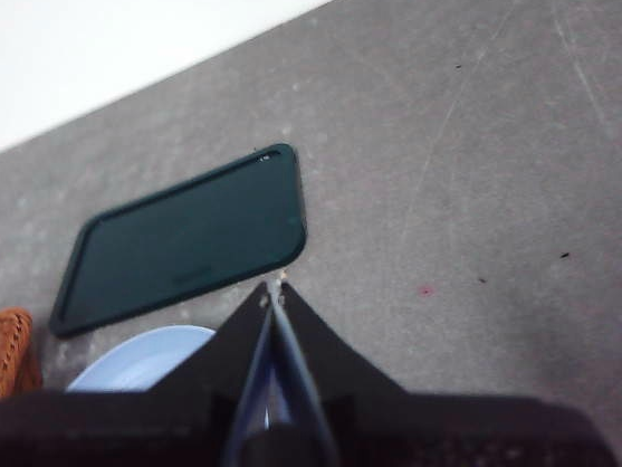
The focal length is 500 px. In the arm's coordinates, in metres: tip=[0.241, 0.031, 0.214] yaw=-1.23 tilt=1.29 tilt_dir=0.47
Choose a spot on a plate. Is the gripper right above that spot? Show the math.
Plate: at (147, 360)
Spot straight below the gripper: below the image
Offset right in the image ≈ -0.190 m
Offset up in the image ≈ 0.144 m
Image right, in the arm's axes = (cos(yaw), sin(yaw)) = (cos(-1.23), sin(-1.23)) = (0.334, -0.942)
Image up, in the arm's axes = (-sin(yaw), cos(yaw)) = (0.942, 0.334)
Move = offset right × image right + offset up × image up = -0.190 × (0.334, -0.942) + 0.144 × (0.942, 0.334) = (0.072, 0.227) m
Target = tip + move = (0.241, 0.031) + (0.072, 0.227) = (0.313, 0.258) m
Length of the move = √(0.072² + 0.227²) = 0.238 m
Lined up (within 0.02 m)? 0.238 ≥ 0.02, so no
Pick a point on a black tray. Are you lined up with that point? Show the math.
Black tray: at (188, 238)
Spot straight below the gripper: below the image
Offset right in the image ≈ -0.168 m
Offset up in the image ≈ 0.268 m
Image right, in the arm's axes = (cos(yaw), sin(yaw)) = (cos(-1.23), sin(-1.23)) = (0.334, -0.942)
Image up, in the arm's axes = (-sin(yaw), cos(yaw)) = (0.942, 0.334)
Move = offset right × image right + offset up × image up = -0.168 × (0.334, -0.942) + 0.268 × (0.942, 0.334) = (0.196, 0.248) m
Target = tip + move = (0.241, 0.031) + (0.196, 0.248) = (0.437, 0.279) m
Length of the move = √(0.196² + 0.248²) = 0.316 m
Lined up (within 0.02 m)? 0.316 ≥ 0.02, so no
